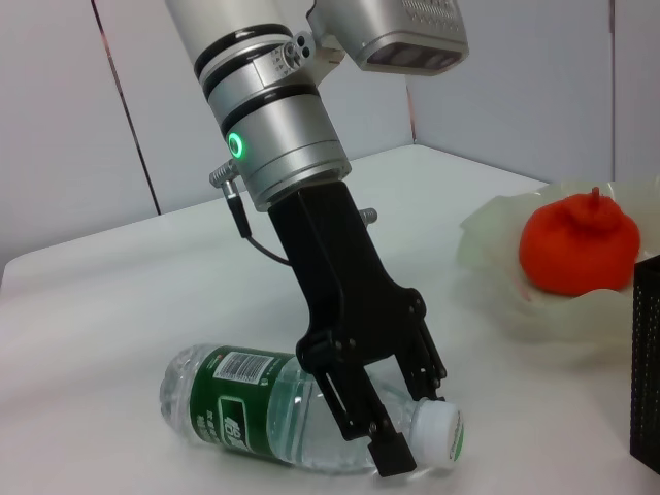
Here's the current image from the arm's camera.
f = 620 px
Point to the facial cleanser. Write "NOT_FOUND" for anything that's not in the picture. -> NOT_FOUND
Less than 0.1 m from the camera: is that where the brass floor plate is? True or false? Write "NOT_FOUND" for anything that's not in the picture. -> NOT_FOUND
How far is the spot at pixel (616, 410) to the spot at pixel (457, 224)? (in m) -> The segment joining the spot at pixel (616, 410) and the spot at pixel (457, 224) has a length of 0.323 m.
